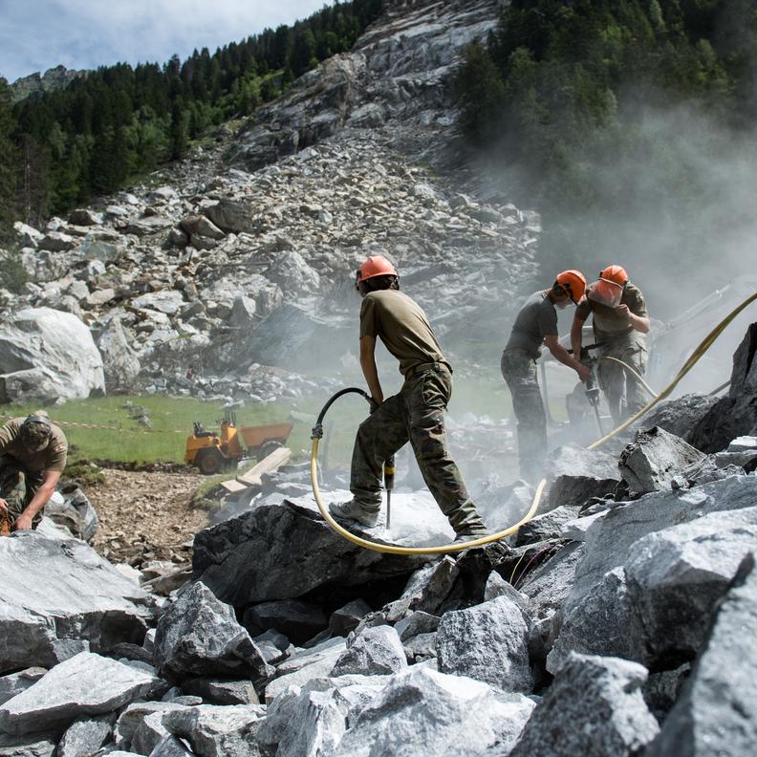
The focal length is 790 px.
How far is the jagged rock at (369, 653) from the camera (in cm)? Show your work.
Endpoints: (333, 667), (408, 663)
Real size ≈ 29.5 cm
Size in pixels = √((408 - 333)² + (667 - 663)²) = 75 px
Depth = focal length · real size / size in pixels = 790 · 29.5 / 75 = 310.7 cm
